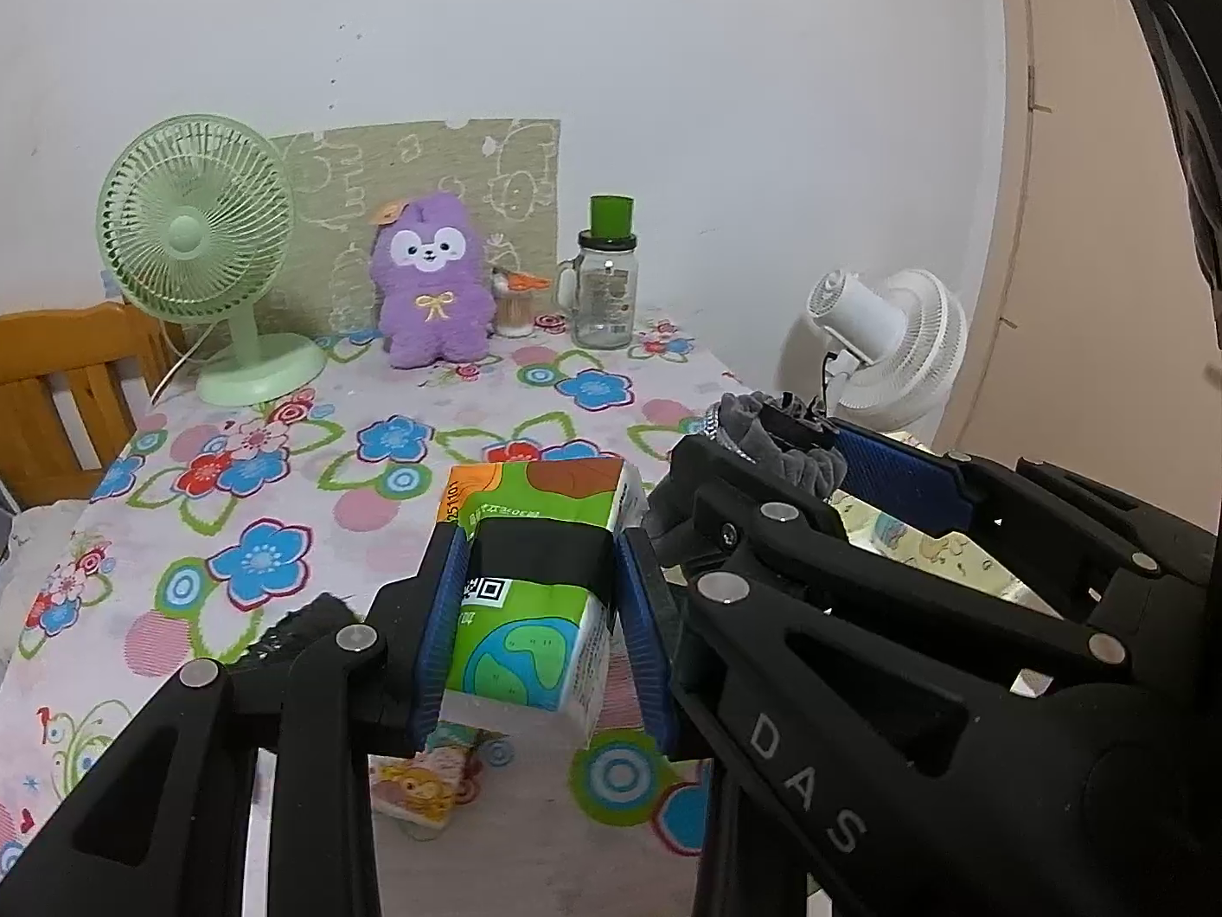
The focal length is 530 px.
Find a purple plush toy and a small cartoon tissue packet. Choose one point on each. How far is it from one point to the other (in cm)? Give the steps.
Purple plush toy: at (426, 258), depth ≈ 60.7 cm
Small cartoon tissue packet: at (541, 523), depth ≈ 11.9 cm
Difference across the image ≈ 23.6 cm
Depth difference = 60.7 - 11.9 = 48.8 cm
Straight-line distance = sqrt(difference across the image^2 + depth difference^2) = sqrt(23.6^2 + 48.8^2) = 54.2 cm
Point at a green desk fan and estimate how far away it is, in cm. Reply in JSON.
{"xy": [195, 211], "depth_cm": 39.6}
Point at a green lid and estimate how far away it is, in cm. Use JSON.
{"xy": [609, 211], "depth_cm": 59.3}
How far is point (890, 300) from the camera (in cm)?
74.3
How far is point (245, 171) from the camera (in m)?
0.409
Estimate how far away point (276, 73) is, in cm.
53.1
